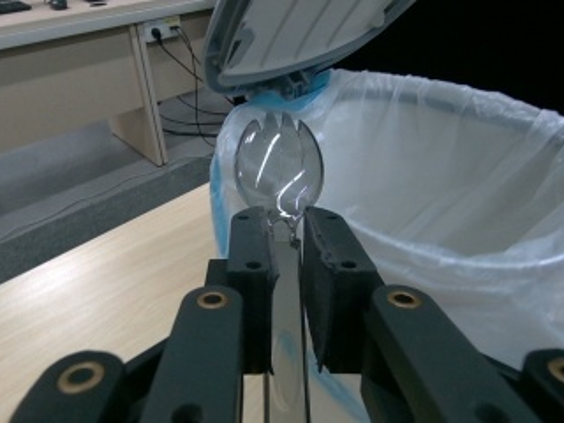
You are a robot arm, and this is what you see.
Point [32, 252] to point [191, 78], how far, in cm? Answer in JSON. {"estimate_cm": 103.6}
Tell me the distance from the camera to point [450, 263]. (Unit: cm) Answer in JSON. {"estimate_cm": 15.0}
If you stretched a string from point [543, 138] straight to point [460, 212], how long would it be, in cm? Answer in JSON. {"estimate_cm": 8.0}
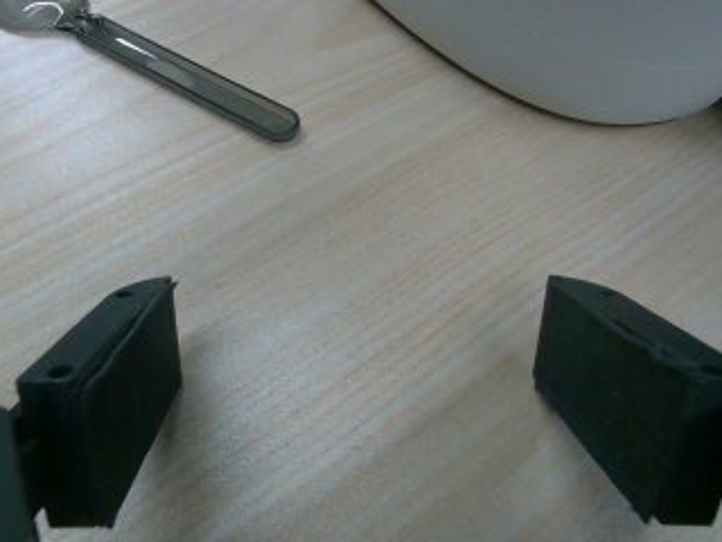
Point [687, 317] to point [436, 260], how far, in cm? Answer in JSON. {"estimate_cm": 6.0}
Tell me the distance from the camera to point [436, 260]. (Unit: cm) Answer in JSON. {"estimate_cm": 12.5}
If you stretched a string from point [328, 387] straight to point [468, 190], how long would it be, in cm? Answer in JSON. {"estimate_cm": 6.6}
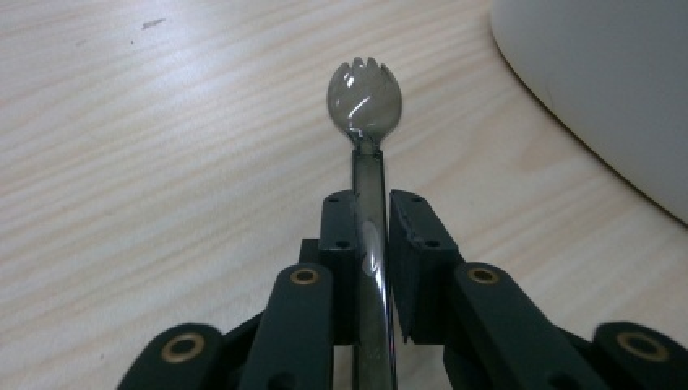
Point [210, 101] to point [47, 31], how far, in cm? Answer in JSON. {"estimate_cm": 9.0}
Tell me the distance from the camera to point [356, 17]. (Unit: cm) Answer in JSON. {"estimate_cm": 17.5}
If you stretched a string from point [507, 51] straight to point [8, 168], how long would it be, in cm? Answer in JSON. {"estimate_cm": 20.1}
